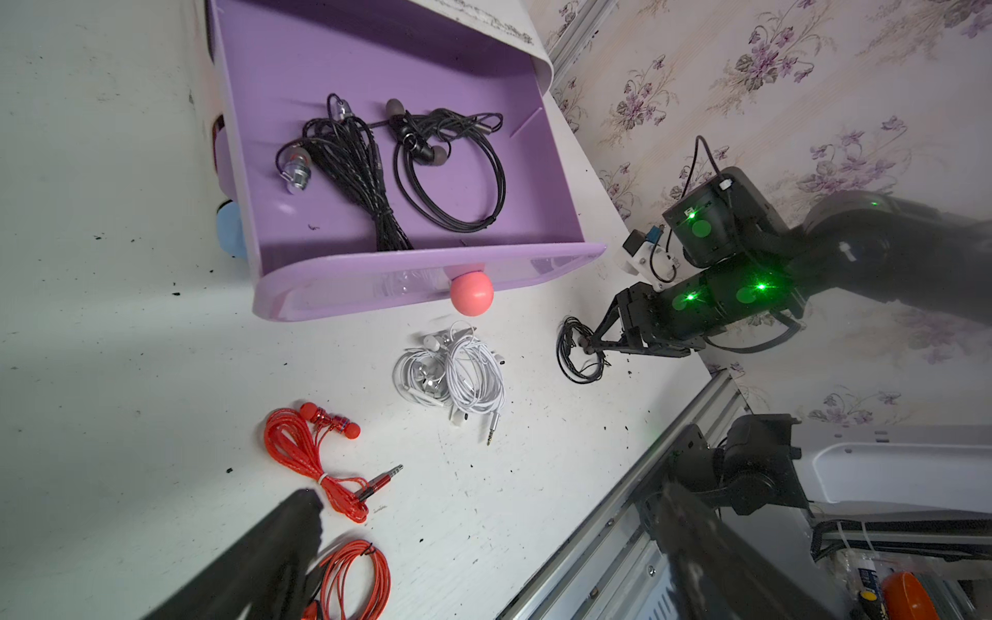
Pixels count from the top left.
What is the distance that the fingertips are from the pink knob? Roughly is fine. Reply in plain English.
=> The separation between the fingertips and the pink knob measures 4 inches.
